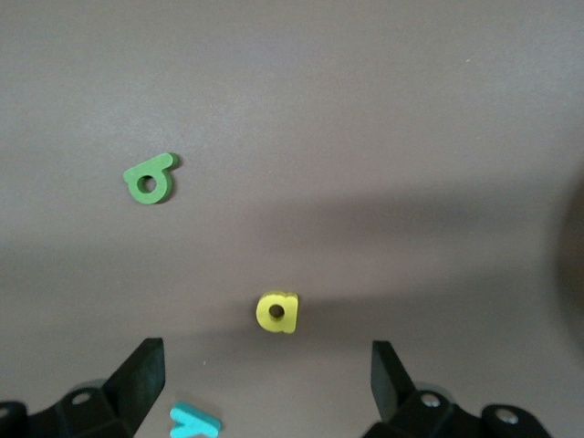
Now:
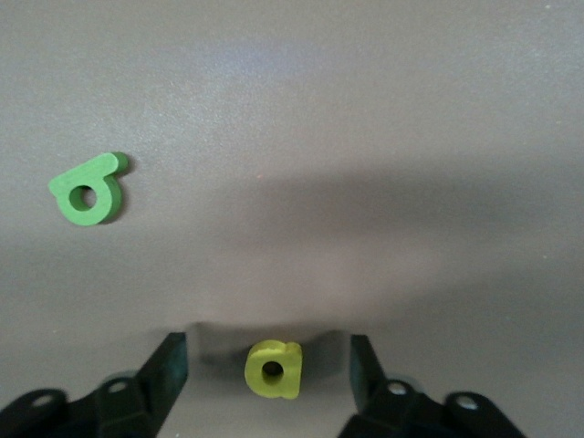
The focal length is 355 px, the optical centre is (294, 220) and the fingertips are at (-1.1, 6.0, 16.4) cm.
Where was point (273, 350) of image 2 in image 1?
[277, 296]
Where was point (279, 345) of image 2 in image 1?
[281, 293]
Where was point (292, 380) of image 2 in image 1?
[290, 318]
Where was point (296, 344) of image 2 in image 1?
[293, 293]
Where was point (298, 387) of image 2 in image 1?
[295, 324]
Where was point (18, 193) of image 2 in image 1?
[99, 181]
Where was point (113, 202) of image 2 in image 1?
[167, 187]
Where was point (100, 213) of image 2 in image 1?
[158, 196]
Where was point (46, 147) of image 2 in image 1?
[121, 148]
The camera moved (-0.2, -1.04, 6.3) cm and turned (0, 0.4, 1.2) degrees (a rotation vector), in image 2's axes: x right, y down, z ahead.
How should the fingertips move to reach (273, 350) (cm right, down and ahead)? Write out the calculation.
Match in image 1: (277, 296)
Lens distortion: small
With the camera's turn undone = (277, 296) rotated by (0, -0.4, -1.2) degrees = (276, 296)
Parallax in y = 296 - 350 = -54 px
Pixels from centre = 296 - 220 = 76 px
Depth = (focal length × move down - pixels from centre × move ahead) / parallax = (355 × (-1.04) - 76 × 6.3) / (-54) = (-369.2 - 478.8) / (-54) = -848 / (-54) = 15.7 cm
Right of the camera = (x - centre x) × depth / focal length = (273 - 294) × 15.7 / 355 = -0.9 cm
Down from the camera = (y - centre y) × depth / focal length = (350 - 220) × 15.7 / 355 = 5.7 cm
Offset = (right, down, depth) - fingertips = (-0.9, 5.7, 15.7) - (-1.1, 6.0, 16.4) = (0.2, -0.3, -0.7) cm
Would closing now pinch that exact spot? yes
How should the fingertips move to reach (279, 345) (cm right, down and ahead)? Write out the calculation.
Match in image 1: (281, 293)
Lens distortion: small
With the camera's turn undone = (281, 293) rotated by (0, -0.4, -1.2) degrees = (280, 293)
Parallax in y = 293 - 345 = -52 px
Pixels from centre = 293 - 220 = 73 px
Depth = (focal length × move down - pixels from centre × move ahead) / parallax = (355 × (-1.04) - 73 × 6.3) / (-52) = (-369.2 - 459.9) / (-52) = -829.1 / (-52) = 15.9 cm
Right of the camera = (x - centre x) × depth / focal length = (279 - 294) × 15.9 / 355 = -0.7 cm
Down from the camera = (y - centre y) × depth / focal length = (345 - 220) × 15.9 / 355 = 5.6 cm
Offset = (right, down, depth) - fingertips = (-0.7, 5.6, 15.9) - (-1.1, 6.0, 16.4) = (0.4, -0.4, -0.5) cm
Would closing now pinch that exact spot? yes
